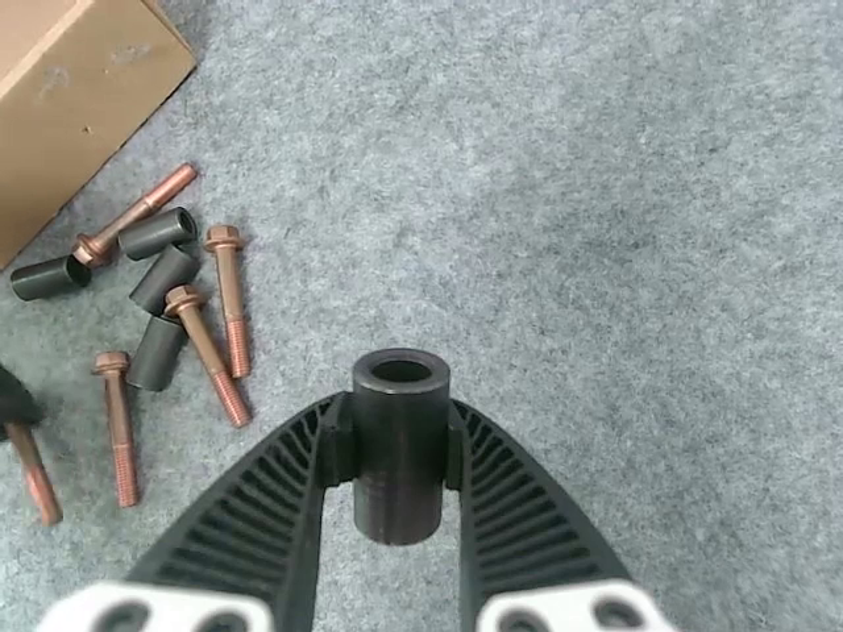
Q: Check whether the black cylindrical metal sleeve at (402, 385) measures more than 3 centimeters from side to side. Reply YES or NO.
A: NO
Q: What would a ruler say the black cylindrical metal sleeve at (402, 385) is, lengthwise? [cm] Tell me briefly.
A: I'd guess 4 centimeters.
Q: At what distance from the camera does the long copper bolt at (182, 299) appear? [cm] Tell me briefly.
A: The camera is 29 centimeters from the long copper bolt at (182, 299).
